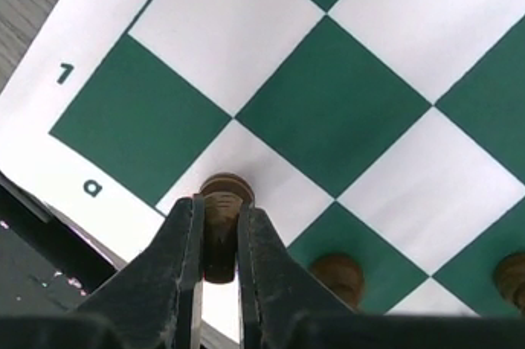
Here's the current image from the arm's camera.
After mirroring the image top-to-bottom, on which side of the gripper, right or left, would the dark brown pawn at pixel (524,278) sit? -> right
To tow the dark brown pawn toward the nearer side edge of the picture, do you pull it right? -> yes
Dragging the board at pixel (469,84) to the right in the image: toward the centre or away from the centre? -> away from the centre
